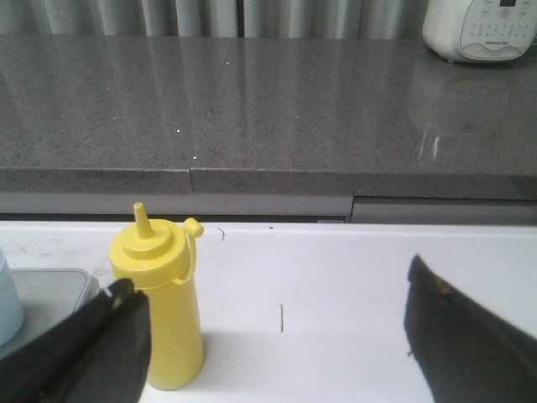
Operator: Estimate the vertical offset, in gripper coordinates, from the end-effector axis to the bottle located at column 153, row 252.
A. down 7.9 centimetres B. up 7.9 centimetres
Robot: A.
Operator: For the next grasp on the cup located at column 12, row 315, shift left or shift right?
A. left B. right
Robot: A.
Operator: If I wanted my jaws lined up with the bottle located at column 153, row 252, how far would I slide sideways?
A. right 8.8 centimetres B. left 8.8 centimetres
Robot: B.
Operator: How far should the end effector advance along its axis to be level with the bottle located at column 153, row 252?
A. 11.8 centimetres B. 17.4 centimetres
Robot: B.
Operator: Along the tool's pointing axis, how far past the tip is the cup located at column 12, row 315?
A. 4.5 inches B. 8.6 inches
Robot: B.
